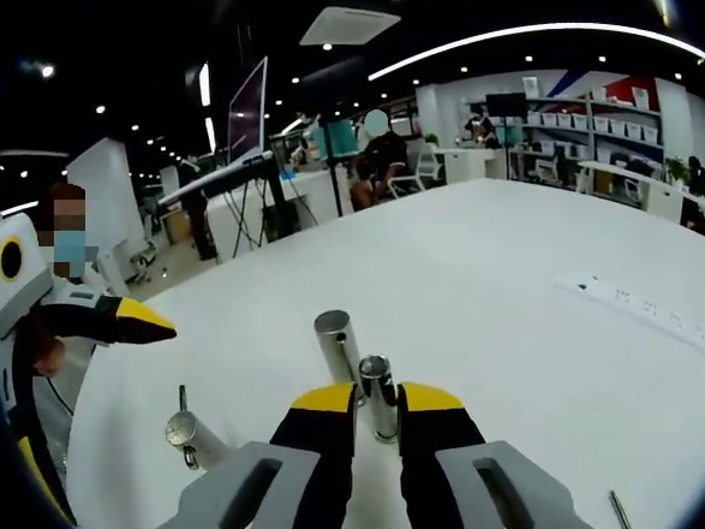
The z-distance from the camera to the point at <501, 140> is 293.0 centimetres.
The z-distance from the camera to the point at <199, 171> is 270.5 centimetres.
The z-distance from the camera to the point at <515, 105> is 247.9 centimetres.
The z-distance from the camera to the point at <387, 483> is 9.3 centimetres.
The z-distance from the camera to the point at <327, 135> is 154.8 centimetres.
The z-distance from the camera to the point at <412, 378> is 15.6 centimetres.
